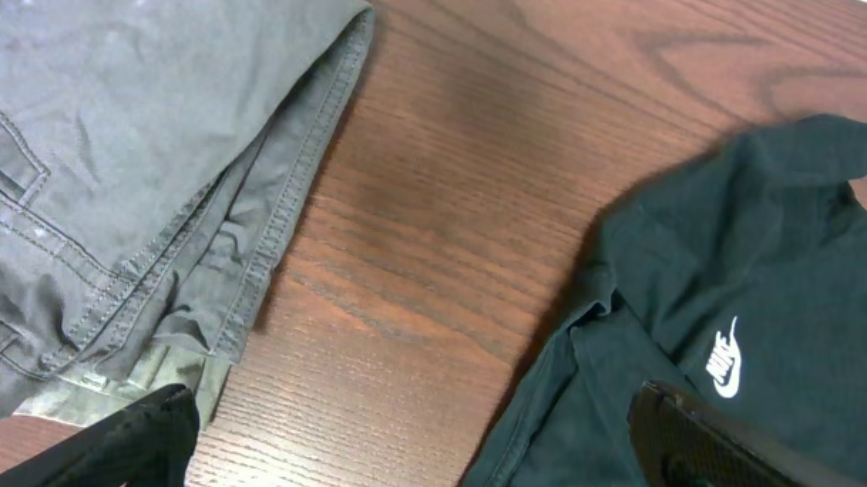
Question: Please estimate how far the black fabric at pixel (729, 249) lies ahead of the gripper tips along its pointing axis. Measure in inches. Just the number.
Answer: 7.7

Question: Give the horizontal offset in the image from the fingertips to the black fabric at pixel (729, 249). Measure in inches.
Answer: right: 8.0

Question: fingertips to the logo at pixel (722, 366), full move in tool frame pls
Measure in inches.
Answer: right: 7.6, down: 4.9, forward: 6.1

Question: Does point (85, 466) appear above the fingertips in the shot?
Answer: no

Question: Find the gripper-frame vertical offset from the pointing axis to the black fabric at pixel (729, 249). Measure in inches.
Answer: down: 2.4

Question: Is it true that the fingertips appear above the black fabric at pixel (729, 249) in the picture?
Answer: no

